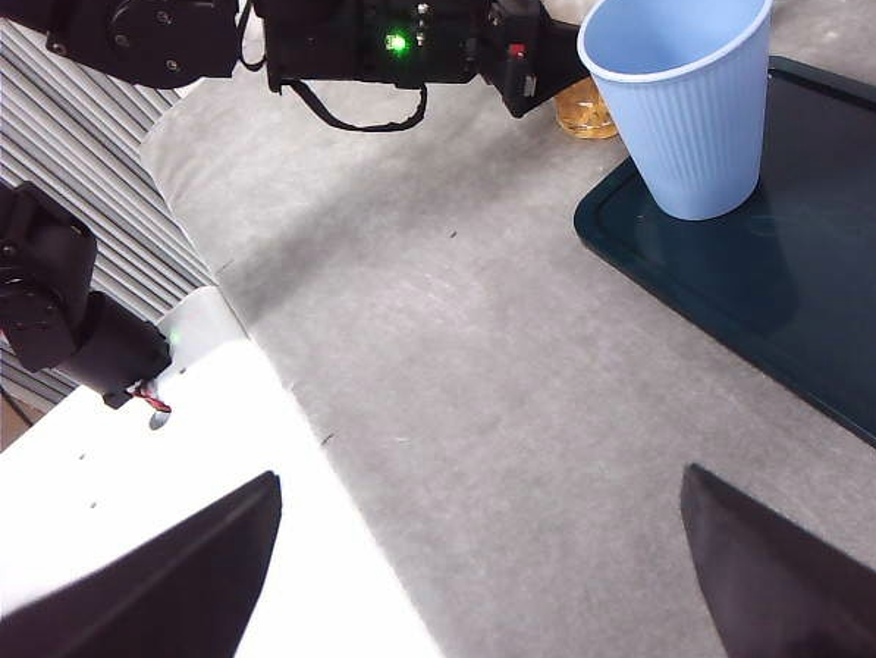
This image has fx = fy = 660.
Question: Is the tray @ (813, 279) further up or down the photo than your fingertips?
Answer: up

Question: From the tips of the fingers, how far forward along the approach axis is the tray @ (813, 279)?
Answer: 19.3 centimeters

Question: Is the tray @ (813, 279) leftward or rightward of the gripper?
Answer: right

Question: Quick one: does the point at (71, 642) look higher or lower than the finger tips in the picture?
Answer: lower

